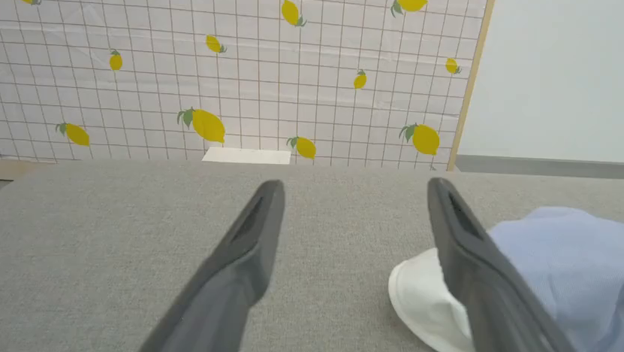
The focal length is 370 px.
Q1. The spot at pixel column 523, row 213 — depth, in centimetres?
A1. 39.8

Q2. Can you measure the spot at pixel column 260, row 71 to the tiled lemon-print wall near column 205, row 59, in centimetres?
A2. 13.1

Q3. The spot at pixel column 595, row 318 — depth, in centimetres?
A3. 19.2

Q4. How much more depth does the tiled lemon-print wall near column 205, row 59 have than the spot at pixel column 144, row 270, in centimetres?
A4. 59.4

